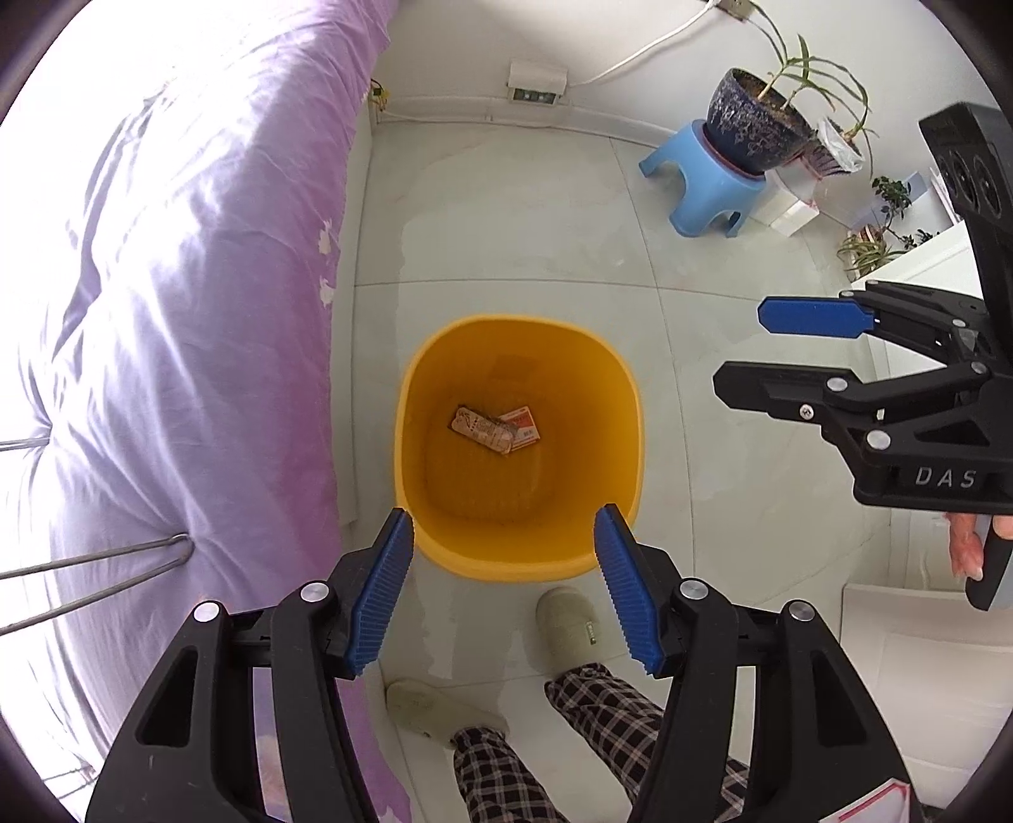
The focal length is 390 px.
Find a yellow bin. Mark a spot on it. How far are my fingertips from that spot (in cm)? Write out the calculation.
Where the fingertips would meet: pixel (503, 518), depth ≈ 13.1 cm
Yellow bin: pixel (515, 515), depth ≈ 51.0 cm
Ahead = object depth − fingertip depth = 51.0 − 13.1 = 37.9 cm
Right of the fingertips ≈ 1.4 cm
Down from the fingertips ≈ 9.8 cm
Total distance = √(ahead² + right² + down²) = √(37.9² + 1.4² + 9.8²) = 39.2 cm
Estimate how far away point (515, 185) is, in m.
0.794
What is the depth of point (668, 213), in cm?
86.0
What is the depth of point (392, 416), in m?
0.663
